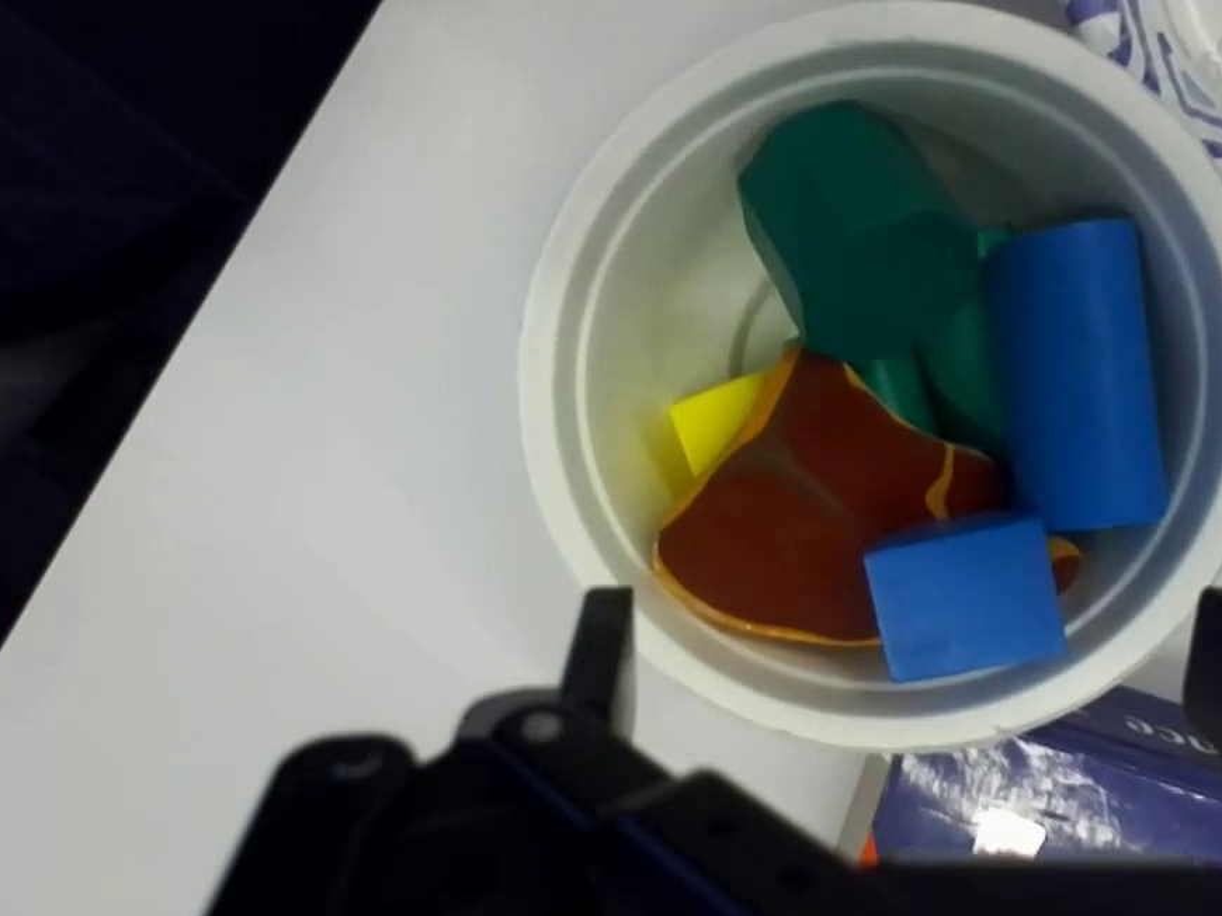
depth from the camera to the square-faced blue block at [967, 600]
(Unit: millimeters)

I'd estimate 223 mm.

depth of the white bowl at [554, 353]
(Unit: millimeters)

I'd estimate 221 mm.

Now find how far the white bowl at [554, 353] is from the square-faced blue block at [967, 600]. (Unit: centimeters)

roughly 10.4 cm

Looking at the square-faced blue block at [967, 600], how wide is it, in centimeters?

Around 3.9 cm, I'd say.

